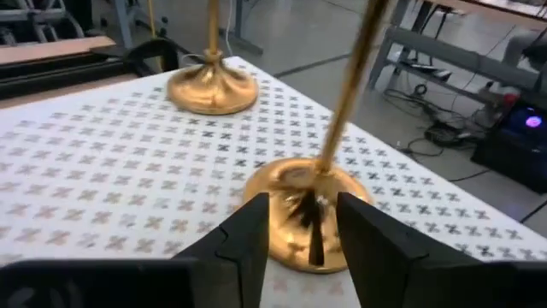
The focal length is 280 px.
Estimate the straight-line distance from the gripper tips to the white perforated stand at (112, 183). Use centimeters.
~9.2 centimeters
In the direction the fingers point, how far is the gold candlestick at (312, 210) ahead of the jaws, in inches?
~0.4 inches
